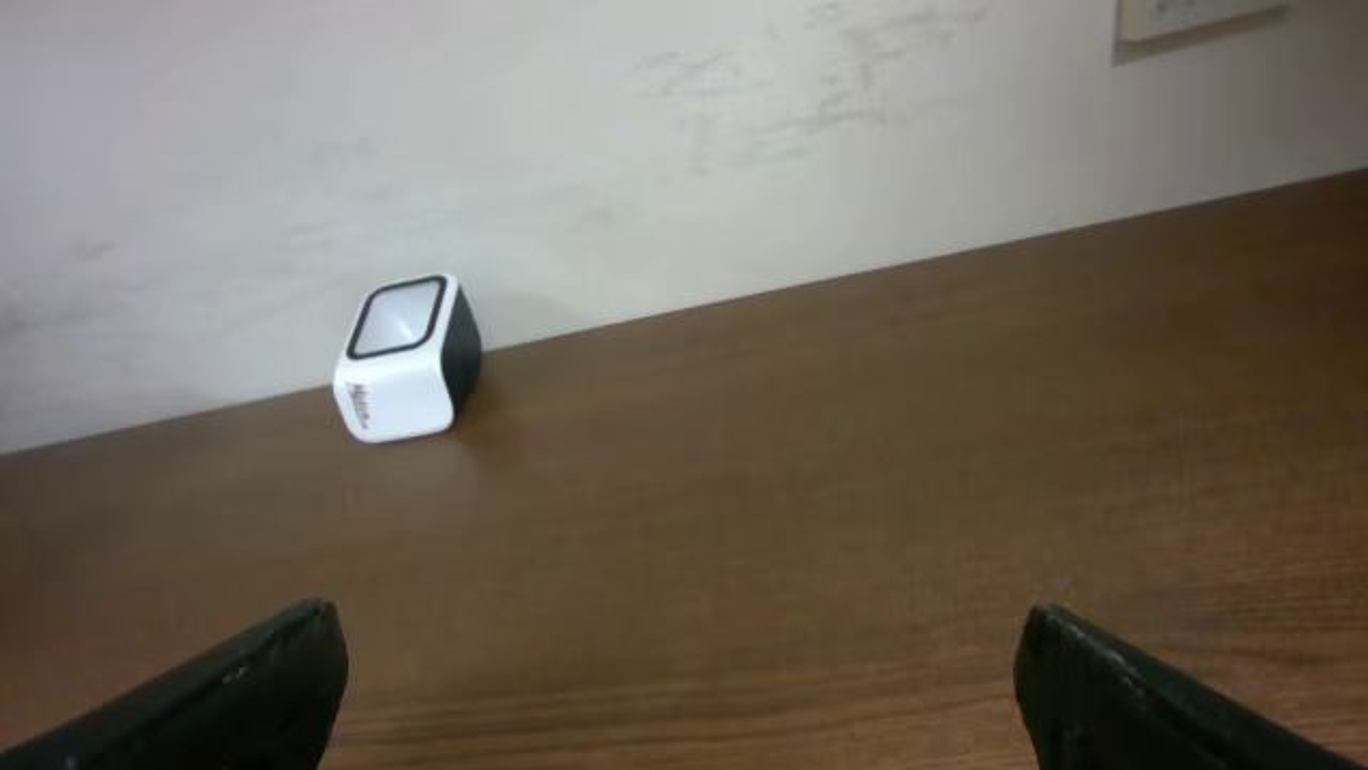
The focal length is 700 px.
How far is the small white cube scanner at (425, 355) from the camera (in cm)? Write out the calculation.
Physical span ≈ 11.5 cm
Opposite edges: (336, 373), (479, 345)
Span in the image = √((479 − 336)² + (373 − 345)²) = 146 px
Distance = focal length × physical span ÷ span in the image = 700 × 11.5 ÷ 146 = 55.1 cm
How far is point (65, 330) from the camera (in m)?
0.65
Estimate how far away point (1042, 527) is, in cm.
31.6
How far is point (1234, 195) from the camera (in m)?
0.57
